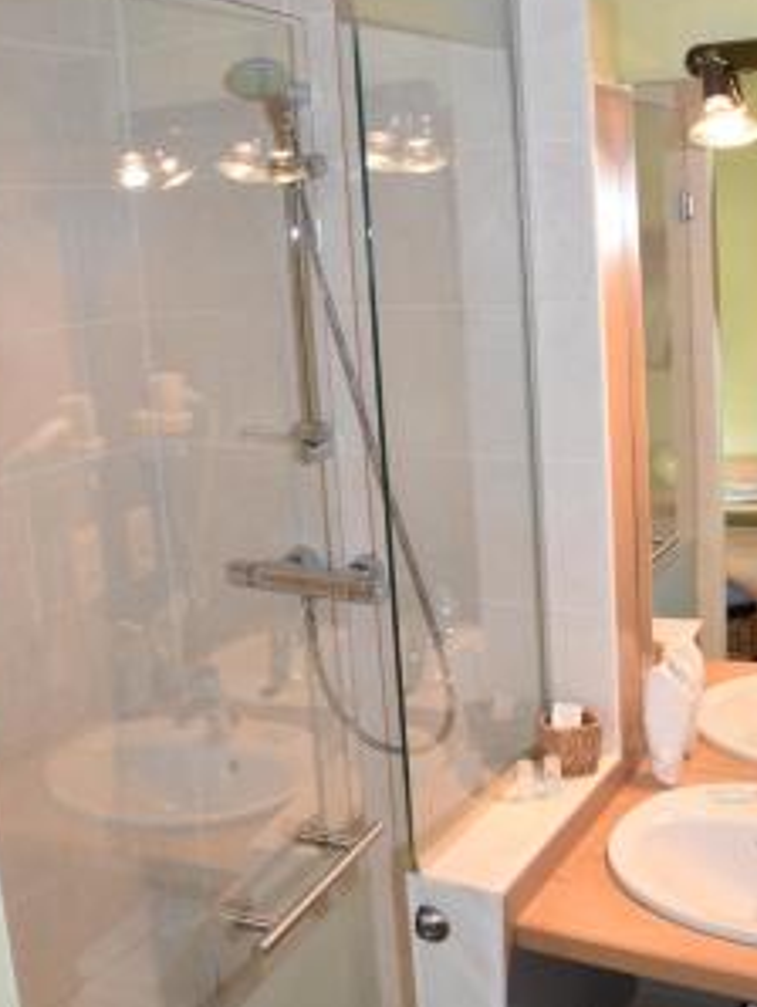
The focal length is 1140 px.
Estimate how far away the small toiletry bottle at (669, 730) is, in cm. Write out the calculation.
Opposite edges: (667, 660), (667, 787)
Real span ≈ 20.2 cm
Span in pixels = 787 - 660 = 127 px
Depth = focal length · real span / span in pixels = 1140 · 20.2 / 127 = 181.3 cm
